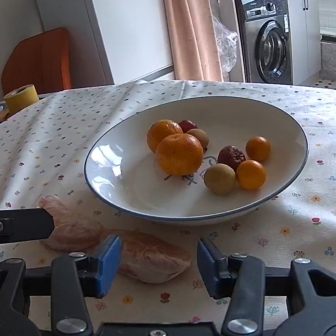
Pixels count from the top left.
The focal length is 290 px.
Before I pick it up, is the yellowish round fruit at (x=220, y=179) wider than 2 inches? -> No.
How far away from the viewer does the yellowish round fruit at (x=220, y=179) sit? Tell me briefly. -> Somewhere near 9.4 inches.
